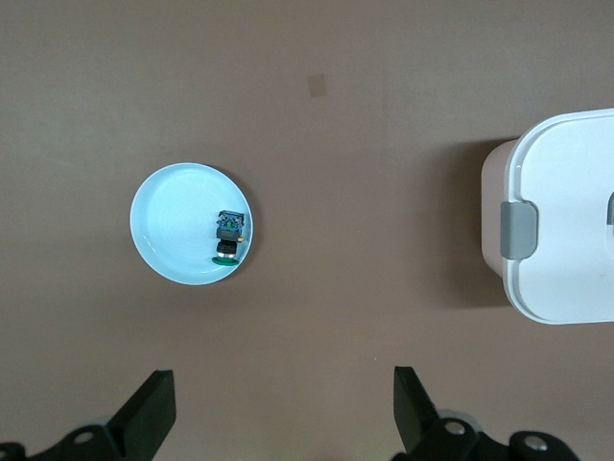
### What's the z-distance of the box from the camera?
400 mm from the camera.

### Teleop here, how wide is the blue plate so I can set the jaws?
Just about 187 mm.

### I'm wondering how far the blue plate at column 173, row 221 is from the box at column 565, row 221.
518 mm

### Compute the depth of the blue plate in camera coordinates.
Roughly 573 mm from the viewpoint.

